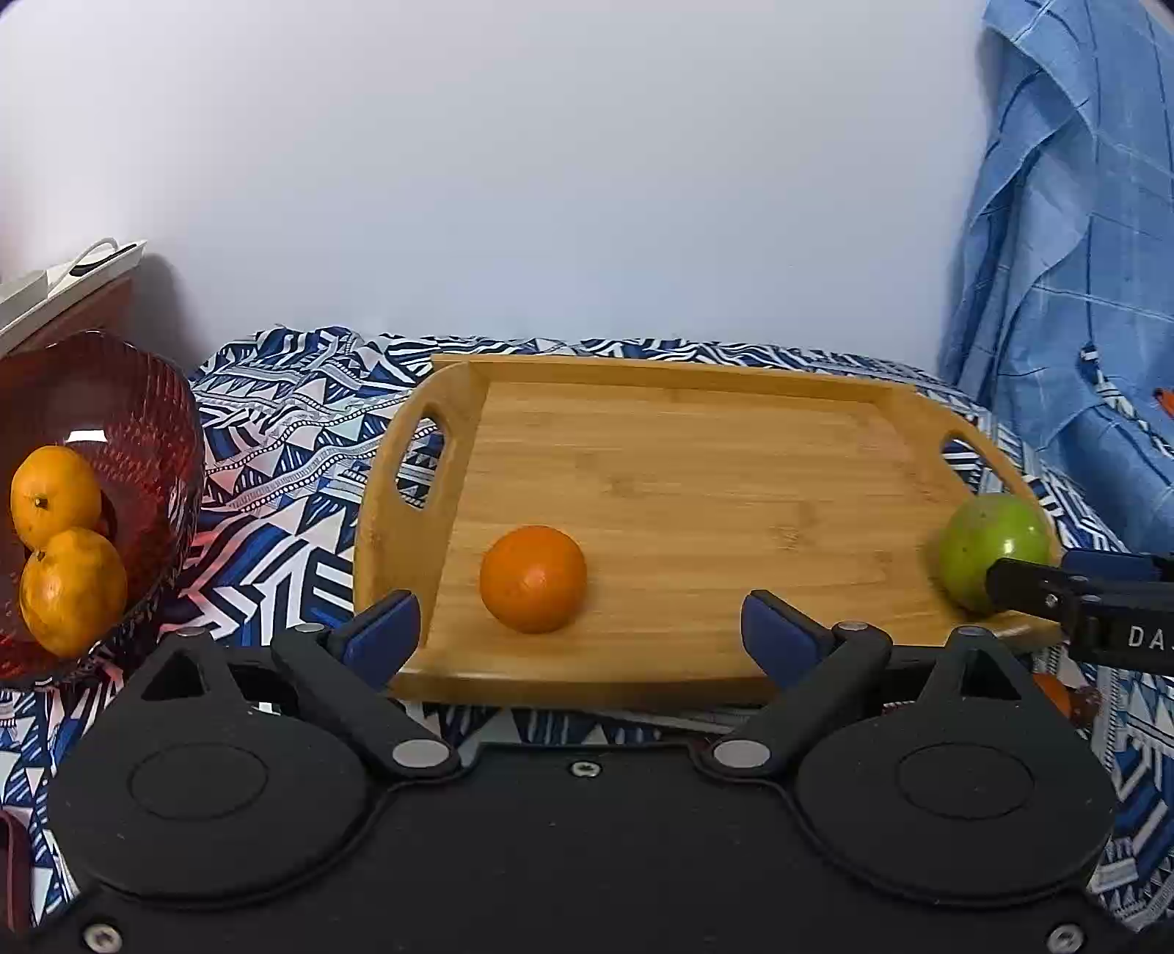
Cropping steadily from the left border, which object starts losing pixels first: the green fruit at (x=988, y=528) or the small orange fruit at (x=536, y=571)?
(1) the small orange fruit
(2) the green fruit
1
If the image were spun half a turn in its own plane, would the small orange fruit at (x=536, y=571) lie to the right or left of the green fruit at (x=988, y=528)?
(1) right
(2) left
1
